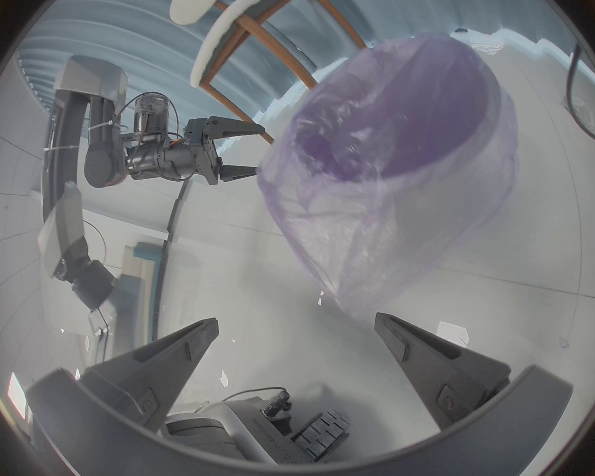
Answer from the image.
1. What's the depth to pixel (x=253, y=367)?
48.6 cm.
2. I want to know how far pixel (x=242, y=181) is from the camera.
91.1 cm.
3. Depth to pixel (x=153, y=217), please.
264.5 cm.
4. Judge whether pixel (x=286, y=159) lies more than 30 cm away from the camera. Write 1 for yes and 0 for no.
0
